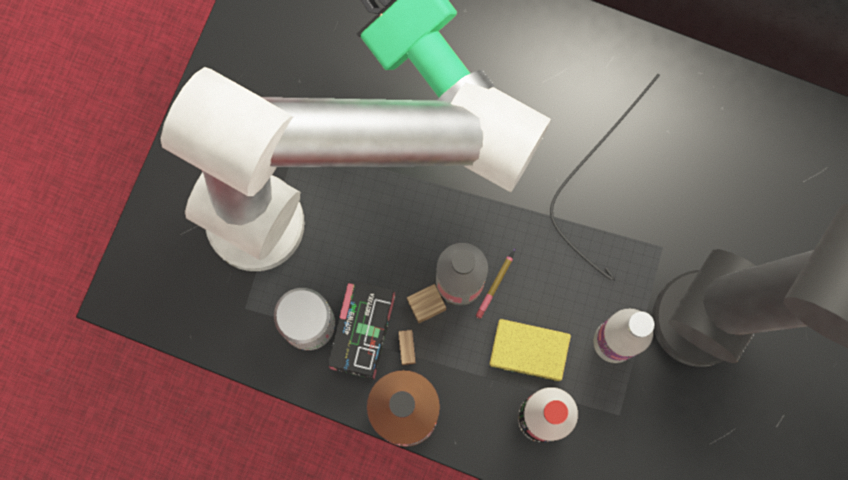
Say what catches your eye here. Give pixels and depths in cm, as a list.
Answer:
- block (426,303): 183.3 cm

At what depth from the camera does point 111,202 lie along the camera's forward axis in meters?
2.732

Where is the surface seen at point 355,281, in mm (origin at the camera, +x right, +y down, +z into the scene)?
(-93, 56, 1794)

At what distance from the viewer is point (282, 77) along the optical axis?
6.301 ft

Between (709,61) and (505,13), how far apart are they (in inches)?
11.97

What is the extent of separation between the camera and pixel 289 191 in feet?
5.645

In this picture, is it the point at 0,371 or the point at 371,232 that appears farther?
the point at 0,371

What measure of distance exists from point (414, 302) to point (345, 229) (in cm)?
15.0

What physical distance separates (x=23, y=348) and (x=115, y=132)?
1.574ft

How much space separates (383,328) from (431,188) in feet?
0.757

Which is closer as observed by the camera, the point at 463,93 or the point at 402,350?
the point at 463,93

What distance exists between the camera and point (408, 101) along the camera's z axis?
157.9cm

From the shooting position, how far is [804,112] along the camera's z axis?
6.272 feet

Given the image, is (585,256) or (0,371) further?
(0,371)

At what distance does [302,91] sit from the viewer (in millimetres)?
1917

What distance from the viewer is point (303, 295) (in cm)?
175.6

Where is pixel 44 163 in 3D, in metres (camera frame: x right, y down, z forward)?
(-0.786, -0.158, 2.746)

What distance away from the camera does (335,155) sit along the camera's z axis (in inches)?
59.91
